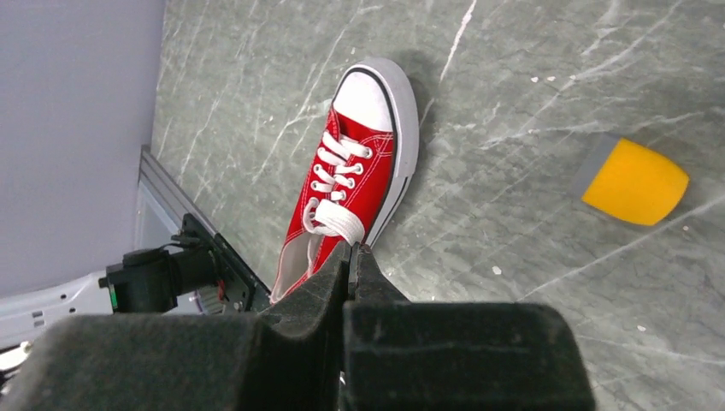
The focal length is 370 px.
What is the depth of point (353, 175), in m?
0.32
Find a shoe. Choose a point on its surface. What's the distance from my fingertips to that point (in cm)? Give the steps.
Where the fingertips would meet: pixel (354, 250), depth ≈ 14.9 cm
Shoe: pixel (366, 154), depth ≈ 30.7 cm
Ahead = object depth - fingertip depth = 30.7 - 14.9 = 15.8 cm
Right of the fingertips ≈ 0.3 cm
Down from the fingertips ≈ -5.9 cm
Distance = √(ahead² + right² + down²) = √(15.8² + 0.3² + (-5.9)²) = 16.9 cm
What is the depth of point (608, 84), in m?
0.23
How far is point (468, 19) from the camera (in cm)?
28.2
